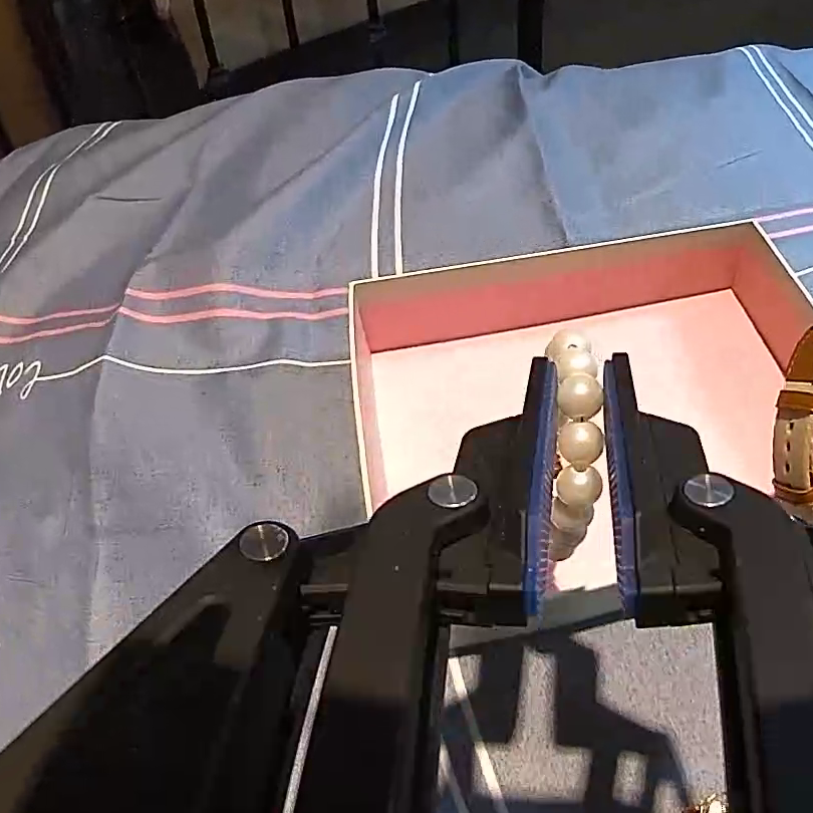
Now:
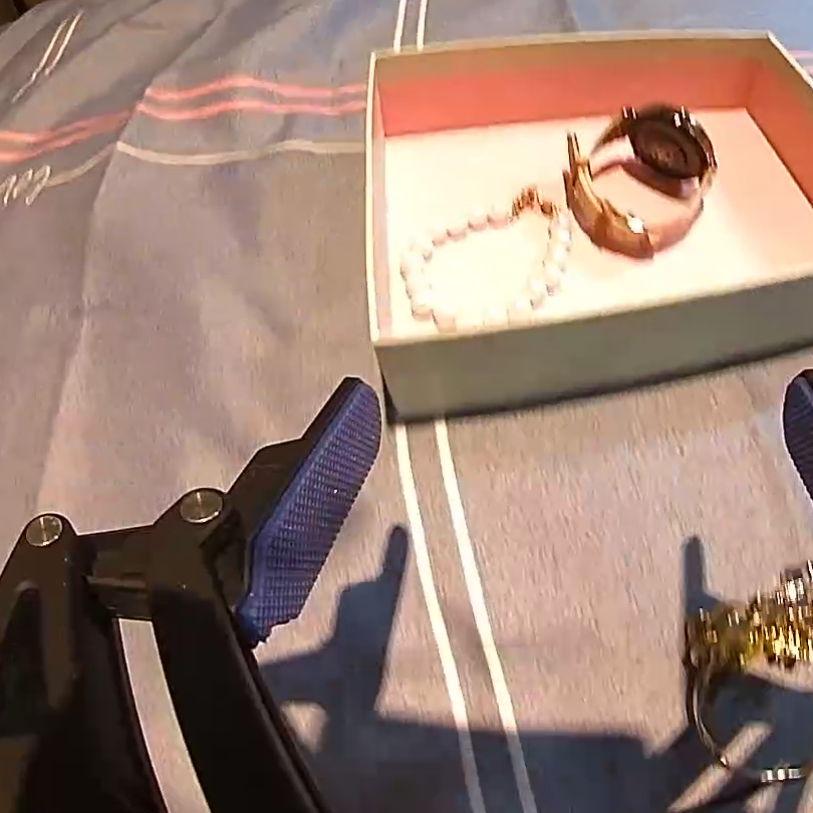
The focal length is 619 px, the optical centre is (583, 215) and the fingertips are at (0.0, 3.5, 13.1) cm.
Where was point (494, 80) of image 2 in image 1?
[476, 294]
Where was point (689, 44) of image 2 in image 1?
[671, 239]
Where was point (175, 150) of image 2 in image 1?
[163, 360]
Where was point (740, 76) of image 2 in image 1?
[724, 261]
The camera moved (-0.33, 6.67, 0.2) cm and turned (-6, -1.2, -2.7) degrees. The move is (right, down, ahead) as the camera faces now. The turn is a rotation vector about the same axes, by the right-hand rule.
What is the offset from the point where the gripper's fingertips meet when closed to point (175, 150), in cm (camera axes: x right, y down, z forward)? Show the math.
In image 1: (163, 360)
Lens distortion: too large to triangulate
Estimated depth ≈ 25.4 cm
Right of the camera ≈ -20.1 cm
Down from the camera ≈ -3.2 cm
From the fingertips = (right, down, depth) - fingertips = (-20.1, -3.2, 25.4) - (0.0, 3.5, 13.1) = (-20.1, -6.7, 12.3) cm
Between the fingers? no
